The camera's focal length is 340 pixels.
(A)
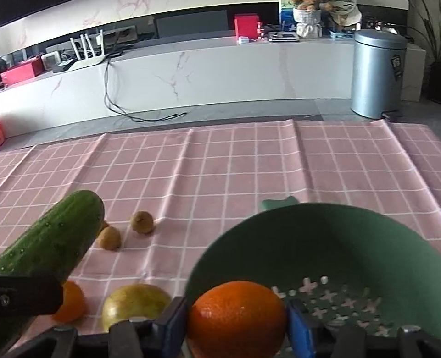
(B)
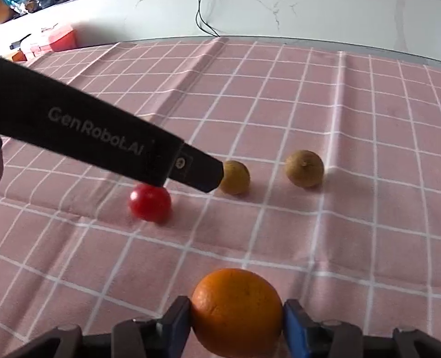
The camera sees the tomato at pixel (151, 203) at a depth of two hundred twenty-five millimetres.
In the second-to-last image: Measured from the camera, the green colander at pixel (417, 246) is two hundred forty-four millimetres away.
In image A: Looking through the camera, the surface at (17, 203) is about five hundred millimetres away.
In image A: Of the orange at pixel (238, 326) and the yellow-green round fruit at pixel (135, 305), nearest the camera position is the orange.
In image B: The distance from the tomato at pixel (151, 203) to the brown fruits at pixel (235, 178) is fifty-nine millimetres.
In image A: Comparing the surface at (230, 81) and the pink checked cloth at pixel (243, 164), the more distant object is the surface at (230, 81).
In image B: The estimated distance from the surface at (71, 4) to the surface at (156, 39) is five hundred seventy-nine millimetres.
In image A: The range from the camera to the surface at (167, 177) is four hundred ninety-seven millimetres.
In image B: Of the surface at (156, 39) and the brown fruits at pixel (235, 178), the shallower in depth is the brown fruits at pixel (235, 178).
